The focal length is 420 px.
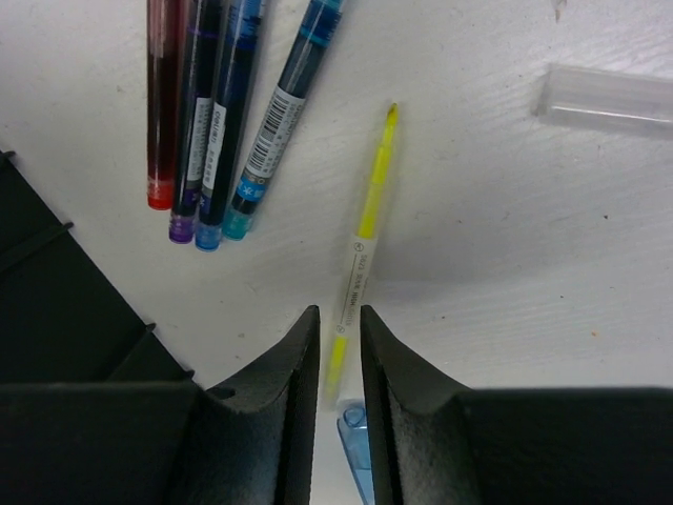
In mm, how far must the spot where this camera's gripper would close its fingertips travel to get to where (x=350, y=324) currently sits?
32

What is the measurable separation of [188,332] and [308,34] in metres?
0.145

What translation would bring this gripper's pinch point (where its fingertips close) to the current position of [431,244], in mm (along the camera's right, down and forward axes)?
(33, -23, 4)

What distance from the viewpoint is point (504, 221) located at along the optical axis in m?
0.144

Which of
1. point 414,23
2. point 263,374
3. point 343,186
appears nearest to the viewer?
point 263,374

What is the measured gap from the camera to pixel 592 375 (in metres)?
0.173

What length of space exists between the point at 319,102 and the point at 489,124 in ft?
0.178

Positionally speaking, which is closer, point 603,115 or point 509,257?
point 603,115

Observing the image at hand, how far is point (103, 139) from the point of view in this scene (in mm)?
153

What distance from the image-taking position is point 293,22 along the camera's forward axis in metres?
0.122

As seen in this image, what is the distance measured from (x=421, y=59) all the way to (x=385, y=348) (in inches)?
3.33

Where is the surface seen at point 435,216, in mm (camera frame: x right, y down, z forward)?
(32, -15, 147)

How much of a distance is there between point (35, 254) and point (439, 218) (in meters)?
0.157

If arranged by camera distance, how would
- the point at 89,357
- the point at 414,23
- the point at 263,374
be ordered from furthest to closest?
the point at 89,357
the point at 414,23
the point at 263,374

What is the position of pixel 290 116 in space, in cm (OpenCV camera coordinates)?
(-1.7, -4.5, 13.0)

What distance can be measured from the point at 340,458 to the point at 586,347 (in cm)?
14.2

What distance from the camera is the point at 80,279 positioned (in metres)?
0.177

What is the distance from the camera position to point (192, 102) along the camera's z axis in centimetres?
13.3

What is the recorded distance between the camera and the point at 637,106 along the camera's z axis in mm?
119

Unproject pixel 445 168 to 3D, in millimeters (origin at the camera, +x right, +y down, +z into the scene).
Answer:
(33, -30, 138)

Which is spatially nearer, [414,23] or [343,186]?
[414,23]

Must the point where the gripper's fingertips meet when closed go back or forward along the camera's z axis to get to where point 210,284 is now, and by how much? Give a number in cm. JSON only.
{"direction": "forward", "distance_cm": 3.2}

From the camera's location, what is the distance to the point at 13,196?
0.161 m

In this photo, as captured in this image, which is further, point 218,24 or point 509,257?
point 509,257

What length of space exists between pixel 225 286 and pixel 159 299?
0.119 feet

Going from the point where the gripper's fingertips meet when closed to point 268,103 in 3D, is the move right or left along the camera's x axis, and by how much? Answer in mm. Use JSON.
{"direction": "left", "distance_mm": 24}

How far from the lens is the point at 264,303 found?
0.182 m
